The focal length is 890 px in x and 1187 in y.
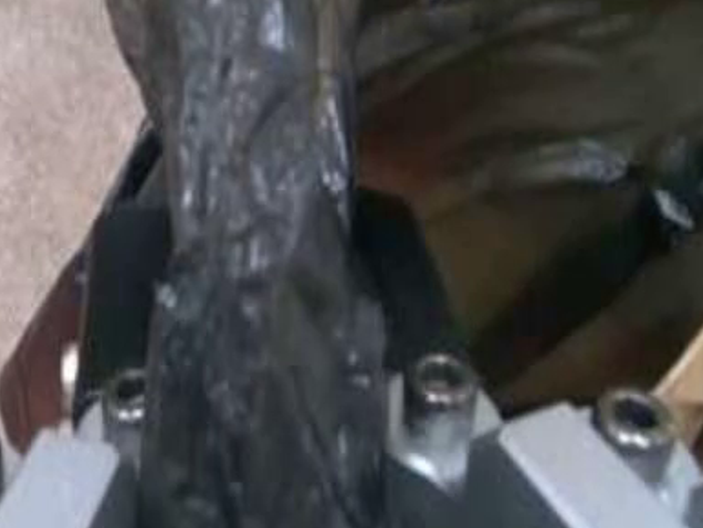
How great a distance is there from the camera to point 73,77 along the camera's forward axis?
794mm

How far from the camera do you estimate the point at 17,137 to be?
0.732 m

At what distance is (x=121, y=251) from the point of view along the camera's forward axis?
0.406 ft

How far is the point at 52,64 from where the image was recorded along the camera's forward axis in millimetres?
794

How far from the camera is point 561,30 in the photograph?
208 mm

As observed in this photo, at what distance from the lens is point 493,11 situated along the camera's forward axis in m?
0.199
